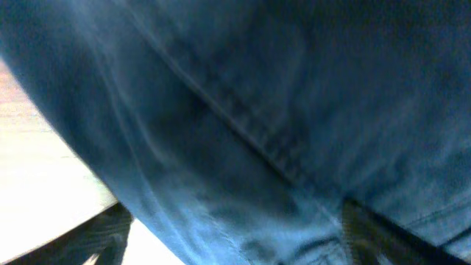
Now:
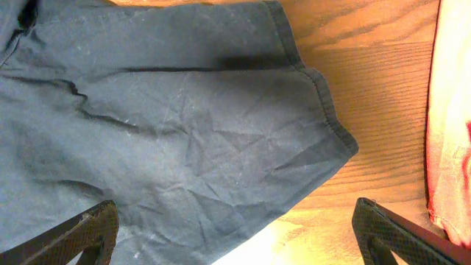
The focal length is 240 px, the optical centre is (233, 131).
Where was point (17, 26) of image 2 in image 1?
out of view
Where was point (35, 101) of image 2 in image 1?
out of view
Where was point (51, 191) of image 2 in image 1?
out of view
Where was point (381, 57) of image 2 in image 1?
out of view
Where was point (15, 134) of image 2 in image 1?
out of view
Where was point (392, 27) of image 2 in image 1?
out of view
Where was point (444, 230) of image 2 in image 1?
out of view
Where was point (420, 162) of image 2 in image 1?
out of view
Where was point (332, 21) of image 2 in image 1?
out of view
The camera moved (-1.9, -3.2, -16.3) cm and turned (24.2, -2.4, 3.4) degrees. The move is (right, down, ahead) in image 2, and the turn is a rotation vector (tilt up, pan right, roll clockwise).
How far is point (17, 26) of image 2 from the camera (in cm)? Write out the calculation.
Match in image 1: out of view, so can't triangulate
Depth ≈ 23.5 cm
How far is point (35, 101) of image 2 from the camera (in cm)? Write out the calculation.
Match in image 1: out of view, so can't triangulate
Depth ≈ 23.4 cm
